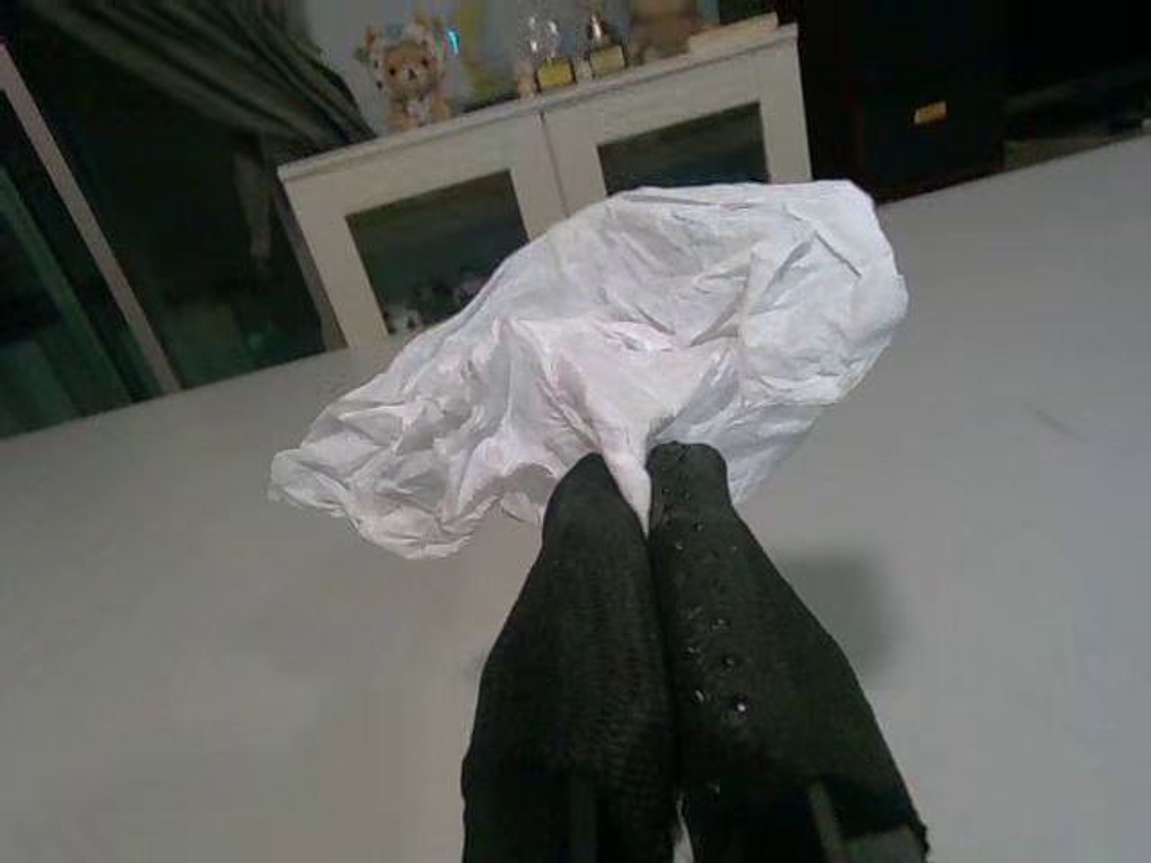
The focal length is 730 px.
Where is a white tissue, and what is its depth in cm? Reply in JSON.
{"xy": [716, 313], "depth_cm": 12.3}
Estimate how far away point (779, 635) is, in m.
0.06
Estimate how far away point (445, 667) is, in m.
0.27
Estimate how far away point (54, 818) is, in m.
0.25
